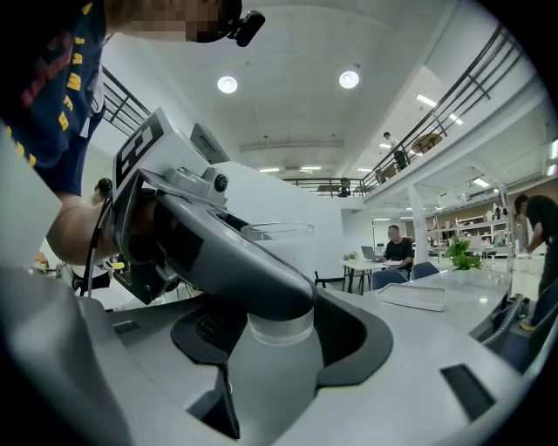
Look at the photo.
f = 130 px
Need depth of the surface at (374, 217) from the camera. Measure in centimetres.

Roughly 635.1 centimetres from the viewpoint.

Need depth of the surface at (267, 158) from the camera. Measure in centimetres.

About 721.7 centimetres from the camera.

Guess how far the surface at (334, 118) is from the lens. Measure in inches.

Maybe 181.3 inches.

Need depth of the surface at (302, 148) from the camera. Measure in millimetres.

Its depth is about 6473 millimetres.

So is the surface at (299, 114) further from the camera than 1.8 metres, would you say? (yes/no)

Yes.

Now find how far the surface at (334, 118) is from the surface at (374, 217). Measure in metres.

Straight line: 5.386 metres.

